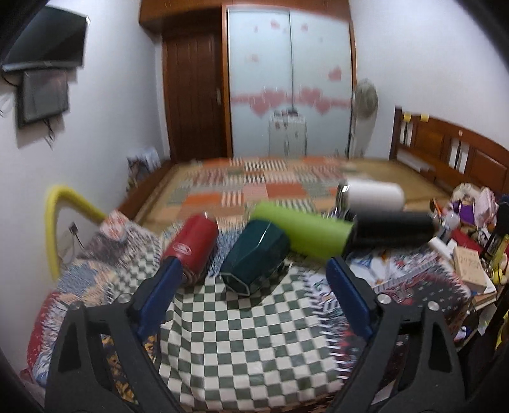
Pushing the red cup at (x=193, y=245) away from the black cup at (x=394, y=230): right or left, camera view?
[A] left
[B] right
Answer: [A] left
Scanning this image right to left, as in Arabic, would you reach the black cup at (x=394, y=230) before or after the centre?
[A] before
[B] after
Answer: [A] before
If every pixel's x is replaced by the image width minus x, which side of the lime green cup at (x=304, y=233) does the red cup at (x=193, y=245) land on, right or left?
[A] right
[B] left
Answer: [A] right
